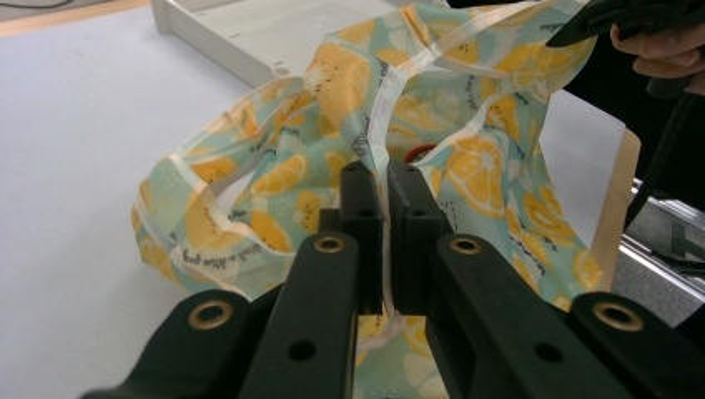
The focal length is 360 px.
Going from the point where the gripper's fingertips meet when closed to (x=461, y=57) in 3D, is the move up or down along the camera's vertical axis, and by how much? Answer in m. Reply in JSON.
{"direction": "up", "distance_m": 0.075}

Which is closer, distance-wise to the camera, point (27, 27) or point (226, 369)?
point (226, 369)

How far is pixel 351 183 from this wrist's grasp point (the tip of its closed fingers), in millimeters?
8

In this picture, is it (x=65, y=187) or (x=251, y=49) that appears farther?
(x=251, y=49)

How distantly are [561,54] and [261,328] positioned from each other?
10.53 inches

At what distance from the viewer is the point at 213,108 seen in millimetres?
312

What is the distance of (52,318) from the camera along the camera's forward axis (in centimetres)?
18.4

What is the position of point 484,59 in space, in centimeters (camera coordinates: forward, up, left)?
(20.8, 8.1, -7.6)

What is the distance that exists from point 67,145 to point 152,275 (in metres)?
0.126

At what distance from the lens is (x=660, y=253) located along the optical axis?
1.426 meters

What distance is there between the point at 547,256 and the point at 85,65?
1.312ft

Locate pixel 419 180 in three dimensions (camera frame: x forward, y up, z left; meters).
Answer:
(0.102, 0.005, -0.019)

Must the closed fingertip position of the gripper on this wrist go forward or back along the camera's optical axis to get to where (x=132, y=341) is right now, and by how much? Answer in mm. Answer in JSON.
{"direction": "forward", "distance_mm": 78}

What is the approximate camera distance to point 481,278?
0.066 meters

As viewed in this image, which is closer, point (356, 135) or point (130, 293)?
point (356, 135)

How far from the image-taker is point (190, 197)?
0.155 meters

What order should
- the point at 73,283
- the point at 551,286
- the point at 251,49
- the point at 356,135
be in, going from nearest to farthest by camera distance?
the point at 356,135 < the point at 73,283 < the point at 551,286 < the point at 251,49

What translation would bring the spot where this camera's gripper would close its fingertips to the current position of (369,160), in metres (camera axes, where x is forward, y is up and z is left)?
(0.006, 0.008, -0.001)

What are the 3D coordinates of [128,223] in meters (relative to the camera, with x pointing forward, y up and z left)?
(0.227, -0.015, 0.141)

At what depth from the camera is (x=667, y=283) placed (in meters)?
1.318

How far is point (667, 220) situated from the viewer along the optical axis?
158.5cm

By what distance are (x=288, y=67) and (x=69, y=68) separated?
0.620 feet

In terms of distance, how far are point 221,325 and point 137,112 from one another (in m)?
0.290

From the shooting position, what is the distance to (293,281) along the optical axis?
66 mm

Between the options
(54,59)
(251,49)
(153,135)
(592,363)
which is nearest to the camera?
(592,363)

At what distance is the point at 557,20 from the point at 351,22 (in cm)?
31.1

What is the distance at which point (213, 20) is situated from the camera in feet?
1.300
